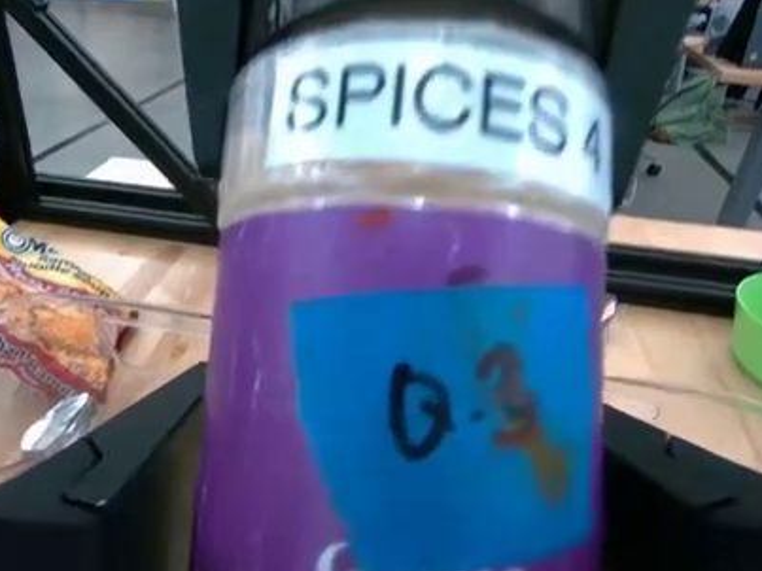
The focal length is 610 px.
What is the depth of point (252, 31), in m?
0.074
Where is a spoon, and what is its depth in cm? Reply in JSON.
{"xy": [59, 428], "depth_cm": 34.4}
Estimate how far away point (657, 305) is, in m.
0.483
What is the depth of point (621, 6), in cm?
7.1
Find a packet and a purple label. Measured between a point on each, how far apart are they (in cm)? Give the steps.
Packet: pixel (51, 339), depth ≈ 34.9 cm
Purple label: pixel (309, 551), depth ≈ 5.2 cm
Difference in the image plane ≈ 13.9 cm
Depth difference = 34.9 − 5.2 = 29.7 cm
Distance = √(difference in the image plane² + depth difference²) = √(13.9² + 29.7²) = 32.8 cm
